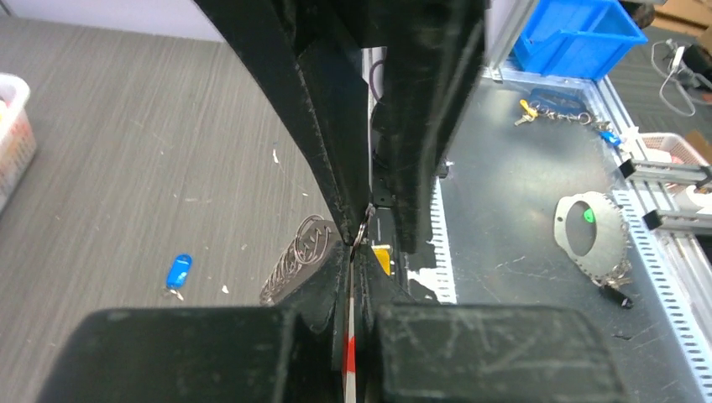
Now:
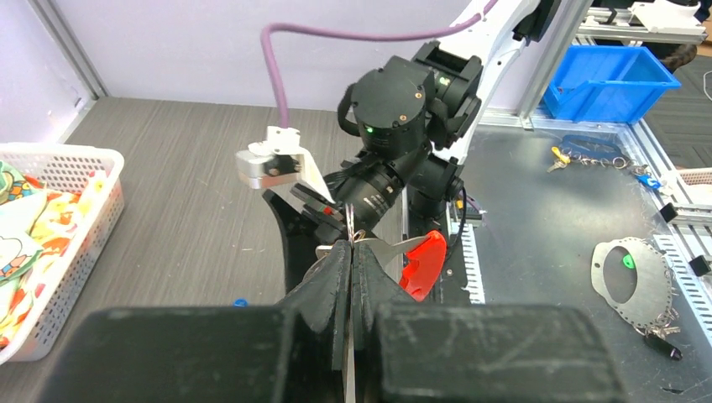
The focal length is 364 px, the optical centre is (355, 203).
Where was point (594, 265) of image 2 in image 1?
[557, 219]
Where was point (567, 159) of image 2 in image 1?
[534, 113]
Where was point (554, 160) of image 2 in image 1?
[522, 113]
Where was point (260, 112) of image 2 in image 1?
[206, 47]
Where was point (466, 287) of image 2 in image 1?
[431, 241]
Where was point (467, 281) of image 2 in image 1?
[432, 235]
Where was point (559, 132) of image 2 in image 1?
[528, 85]
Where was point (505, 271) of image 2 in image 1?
[471, 225]
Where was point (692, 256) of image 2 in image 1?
[645, 211]
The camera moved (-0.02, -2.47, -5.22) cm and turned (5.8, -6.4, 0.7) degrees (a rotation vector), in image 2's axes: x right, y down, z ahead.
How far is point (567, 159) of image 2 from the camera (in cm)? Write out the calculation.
Same point in image 1: (534, 113)
Lens distortion: small
With the camera's turn undone = (534, 113) rotated by (-5.8, 6.4, -0.7) degrees = (582, 144)
Disparity in x = 582 - 567 = 15 px
Pixels from centre = 582 - 355 = 227 px
Depth = (focal length × move right - pixels from centre × move ahead) / disparity = (364 × (-0.02) - 227 × (-5.22)) / 15 = (-7.28 - (-1184.94)) / 15 = 1177.66 / 15 = 78.5 cm
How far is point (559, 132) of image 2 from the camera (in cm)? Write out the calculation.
Same point in image 1: (528, 85)
Lens distortion: small
With the camera's turn undone = (528, 85) rotated by (-5.8, 6.4, -0.7) degrees = (574, 116)
Disparity in y = 116 - 132 = -16 px
Pixels from centre = 116 - 203 = -87 px
Depth = (focal length × move down - pixels from centre × move ahead) / disparity = (364 × (-2.47) - (-87) × (-5.22)) / (-16) = (-899.08 - 454.14) / (-16) = -1353.22 / (-16) = 84.6 cm
